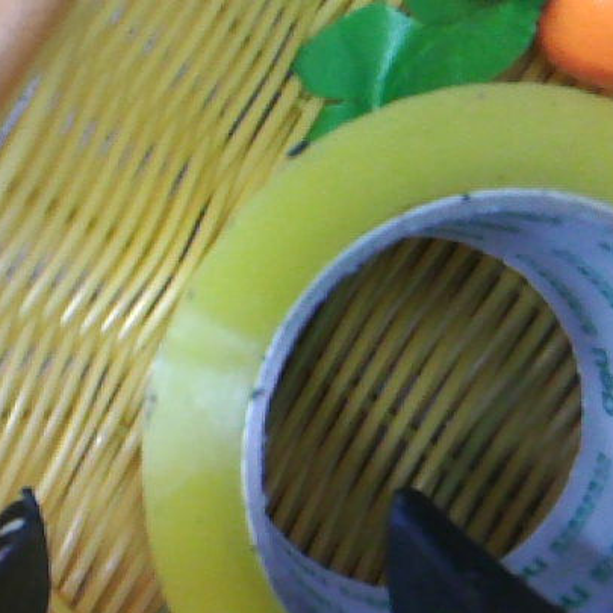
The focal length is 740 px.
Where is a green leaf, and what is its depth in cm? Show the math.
Pixel: (344, 64)
Opposite edges: (318, 33), (389, 67)
Size in the image = √((389 − 318)² + (67 − 33)²) = 79 px
Actual size ≈ 1.6 cm
Distance from the camera = focal length × actual size ÷ size in the image = 740 × 1.6 ÷ 79 = 15.0 cm
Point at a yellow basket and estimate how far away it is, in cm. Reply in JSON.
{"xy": [11, 336], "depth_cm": 12.7}
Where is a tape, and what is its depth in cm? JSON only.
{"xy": [562, 182], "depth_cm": 11.3}
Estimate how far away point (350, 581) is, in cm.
16.1
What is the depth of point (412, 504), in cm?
10.9
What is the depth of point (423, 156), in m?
0.112
